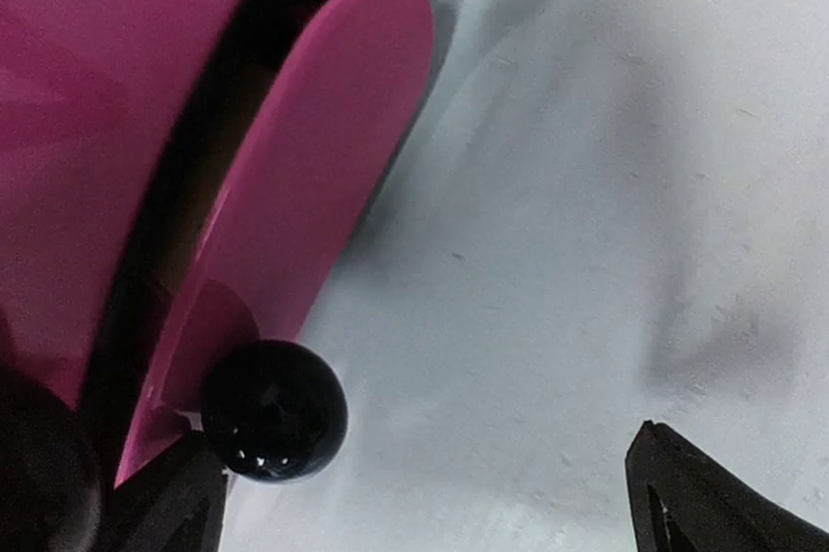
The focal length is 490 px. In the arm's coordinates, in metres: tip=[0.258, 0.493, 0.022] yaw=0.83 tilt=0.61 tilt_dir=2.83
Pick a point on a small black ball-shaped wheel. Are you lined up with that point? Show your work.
Small black ball-shaped wheel: pixel (273, 411)
Going straight down, the gripper lands at: (455, 424)
Gap right in the picture ~ -0.020 m
Gap up in the picture ~ 0.016 m
Picture right, in the arm's axes = (cos(yaw), sin(yaw)) = (cos(0.83), sin(0.83)) = (0.675, 0.738)
Picture up, in the arm's axes = (-sin(yaw), cos(yaw)) = (-0.738, 0.675)
Move = gap right * picture right + gap up * picture up = -0.020 * (0.675, 0.738) + 0.016 * (-0.738, 0.675) = (-0.025, -0.004) m
New position = tip + move = (0.258, 0.493) + (-0.025, -0.004) = (0.233, 0.489) m
Length of the move = sqrt((-0.025)**2 + (-0.004)**2) = 0.025 m
Lined up (within 0.02 m)? 0.025 >= 0.02, so no
